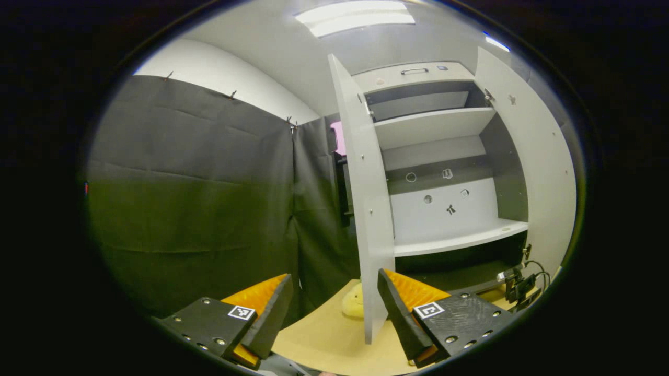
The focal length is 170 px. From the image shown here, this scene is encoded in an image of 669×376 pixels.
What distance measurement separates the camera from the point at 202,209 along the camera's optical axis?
2.098 feet

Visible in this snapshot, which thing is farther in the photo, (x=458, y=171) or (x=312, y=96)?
(x=312, y=96)

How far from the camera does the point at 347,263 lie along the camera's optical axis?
1.026 metres

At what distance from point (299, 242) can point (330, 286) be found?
445 mm

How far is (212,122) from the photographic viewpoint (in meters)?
0.735

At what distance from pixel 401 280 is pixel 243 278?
95.4cm

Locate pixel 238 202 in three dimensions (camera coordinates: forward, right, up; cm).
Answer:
(83.5, -54.5, -7.6)

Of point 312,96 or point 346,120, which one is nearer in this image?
point 346,120

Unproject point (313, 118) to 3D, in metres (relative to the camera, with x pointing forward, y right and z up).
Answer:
(2.708, -0.372, 1.474)

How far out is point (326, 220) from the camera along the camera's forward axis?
1122 millimetres

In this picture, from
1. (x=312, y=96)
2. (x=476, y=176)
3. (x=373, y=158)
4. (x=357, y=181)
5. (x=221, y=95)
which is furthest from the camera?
(x=312, y=96)

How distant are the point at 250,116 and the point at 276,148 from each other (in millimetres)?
361

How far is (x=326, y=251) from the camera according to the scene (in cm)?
108.3

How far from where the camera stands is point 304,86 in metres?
2.156

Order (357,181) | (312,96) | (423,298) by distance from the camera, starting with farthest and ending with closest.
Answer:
(312,96) → (357,181) → (423,298)

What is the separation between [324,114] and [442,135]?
2.894 m

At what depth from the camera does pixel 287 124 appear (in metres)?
1.388

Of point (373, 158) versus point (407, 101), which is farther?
point (407, 101)

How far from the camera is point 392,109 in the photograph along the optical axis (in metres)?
0.658

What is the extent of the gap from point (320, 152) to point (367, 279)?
1.165m

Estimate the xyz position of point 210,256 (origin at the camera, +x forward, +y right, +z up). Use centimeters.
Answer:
(61.1, -62.4, -37.2)

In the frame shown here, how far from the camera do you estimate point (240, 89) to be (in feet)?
4.318

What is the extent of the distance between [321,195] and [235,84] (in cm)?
171.4
